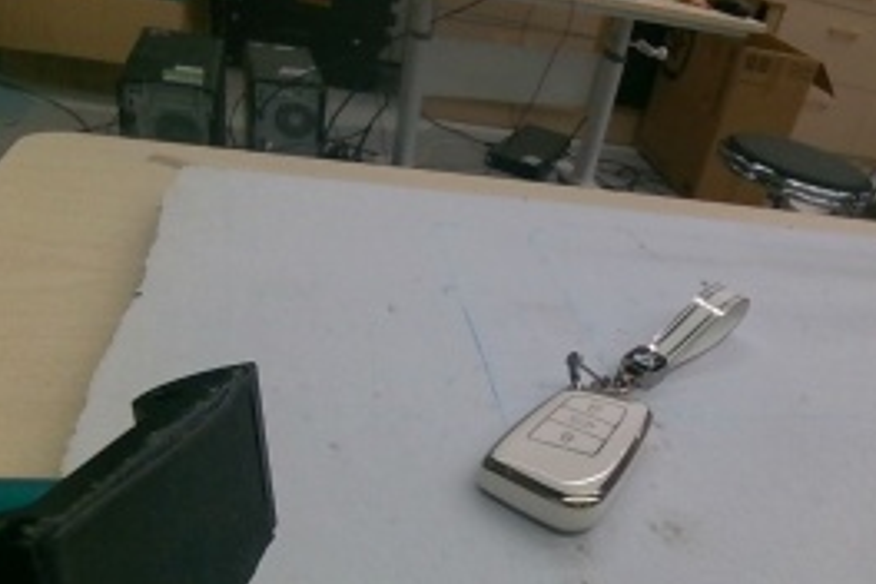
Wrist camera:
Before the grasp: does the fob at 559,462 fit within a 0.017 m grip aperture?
no

